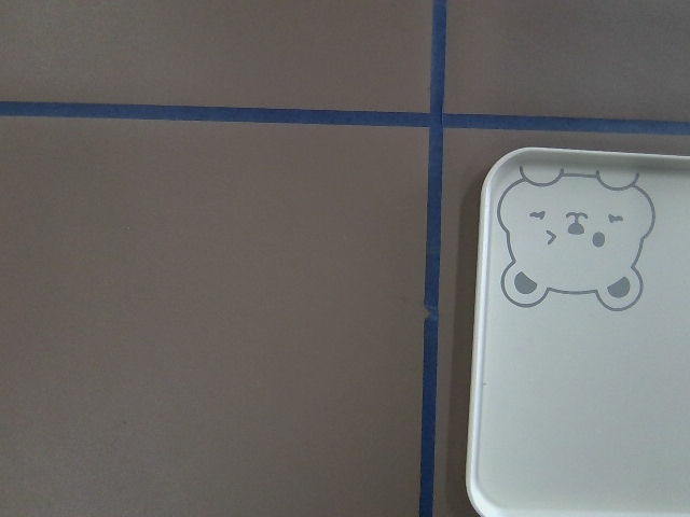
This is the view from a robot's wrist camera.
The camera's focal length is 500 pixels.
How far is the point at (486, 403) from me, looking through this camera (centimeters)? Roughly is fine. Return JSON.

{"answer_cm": 36}

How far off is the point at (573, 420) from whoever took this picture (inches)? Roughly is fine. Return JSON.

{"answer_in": 14}

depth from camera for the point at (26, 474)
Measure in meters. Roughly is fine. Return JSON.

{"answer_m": 0.35}

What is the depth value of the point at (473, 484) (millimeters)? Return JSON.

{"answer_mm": 353}

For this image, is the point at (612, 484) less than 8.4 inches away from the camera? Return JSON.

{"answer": false}

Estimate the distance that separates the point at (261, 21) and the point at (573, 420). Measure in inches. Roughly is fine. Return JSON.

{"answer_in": 14}

